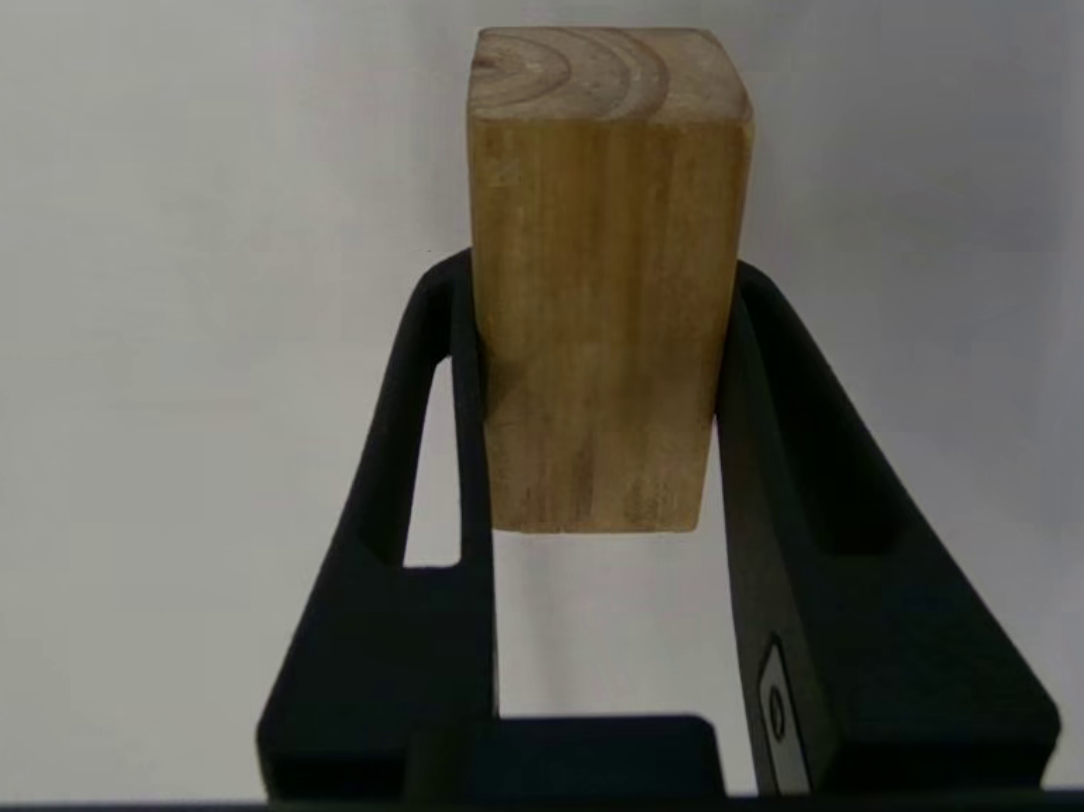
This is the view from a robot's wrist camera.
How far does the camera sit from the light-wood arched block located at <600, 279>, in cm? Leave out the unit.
10.3
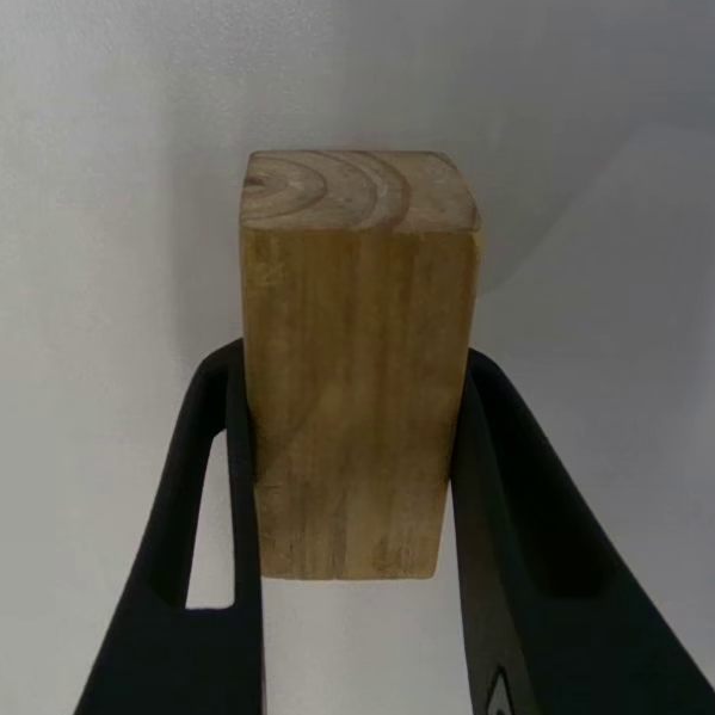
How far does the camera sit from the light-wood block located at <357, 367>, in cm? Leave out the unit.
10.3
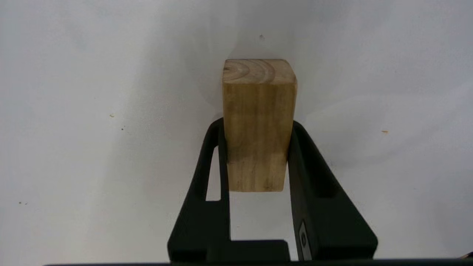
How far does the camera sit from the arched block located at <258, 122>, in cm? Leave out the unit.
10.0
